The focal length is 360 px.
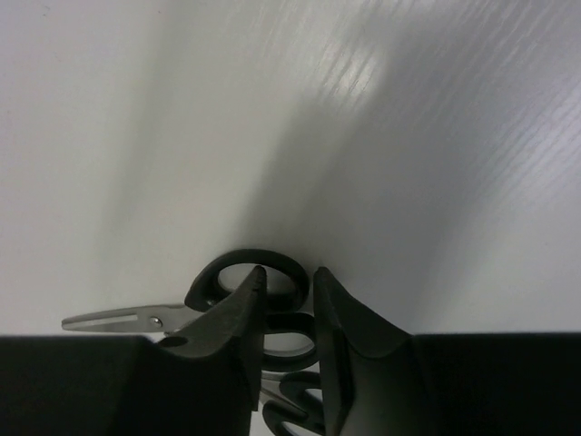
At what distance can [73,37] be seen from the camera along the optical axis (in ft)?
0.426

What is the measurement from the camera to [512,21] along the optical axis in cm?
9.7

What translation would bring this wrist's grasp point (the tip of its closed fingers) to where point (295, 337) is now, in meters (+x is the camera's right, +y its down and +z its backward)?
(0.002, 0.030, -0.015)

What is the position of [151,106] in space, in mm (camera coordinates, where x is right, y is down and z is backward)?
(-54, -43, -134)

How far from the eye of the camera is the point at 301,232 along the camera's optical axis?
141 mm

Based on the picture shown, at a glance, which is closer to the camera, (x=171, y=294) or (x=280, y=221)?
(x=280, y=221)

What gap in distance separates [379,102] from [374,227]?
0.045m

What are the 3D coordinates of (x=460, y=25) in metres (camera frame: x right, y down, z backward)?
(0.047, -0.055, -0.100)

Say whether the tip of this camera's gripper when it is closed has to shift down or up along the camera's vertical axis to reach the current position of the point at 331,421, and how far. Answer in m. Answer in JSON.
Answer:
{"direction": "down", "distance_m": 0.029}

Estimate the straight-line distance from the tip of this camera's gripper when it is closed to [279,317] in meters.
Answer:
0.020

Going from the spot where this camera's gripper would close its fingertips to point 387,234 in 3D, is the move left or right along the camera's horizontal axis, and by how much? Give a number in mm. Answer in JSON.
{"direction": "right", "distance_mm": 36}

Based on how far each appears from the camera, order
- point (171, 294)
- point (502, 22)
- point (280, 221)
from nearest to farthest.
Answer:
point (502, 22), point (280, 221), point (171, 294)

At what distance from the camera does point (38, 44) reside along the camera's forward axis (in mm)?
135

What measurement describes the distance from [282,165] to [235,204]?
0.087ft

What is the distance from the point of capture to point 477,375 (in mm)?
32

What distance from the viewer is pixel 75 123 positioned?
145mm

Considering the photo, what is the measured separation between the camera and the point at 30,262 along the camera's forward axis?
0.189 m

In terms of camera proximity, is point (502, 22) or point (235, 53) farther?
point (235, 53)

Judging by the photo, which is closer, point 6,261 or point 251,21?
point 251,21

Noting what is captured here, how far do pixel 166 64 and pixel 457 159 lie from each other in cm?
10.5

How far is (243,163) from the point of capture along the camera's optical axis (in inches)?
5.29

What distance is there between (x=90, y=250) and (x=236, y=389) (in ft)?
0.445

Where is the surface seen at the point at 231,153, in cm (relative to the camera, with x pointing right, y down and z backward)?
(-2.4, -2.5, -13.4)

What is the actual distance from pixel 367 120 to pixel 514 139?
45 mm

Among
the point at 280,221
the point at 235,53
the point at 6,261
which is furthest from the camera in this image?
the point at 6,261

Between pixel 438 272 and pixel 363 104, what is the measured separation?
2.69 inches

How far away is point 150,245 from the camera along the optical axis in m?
0.163
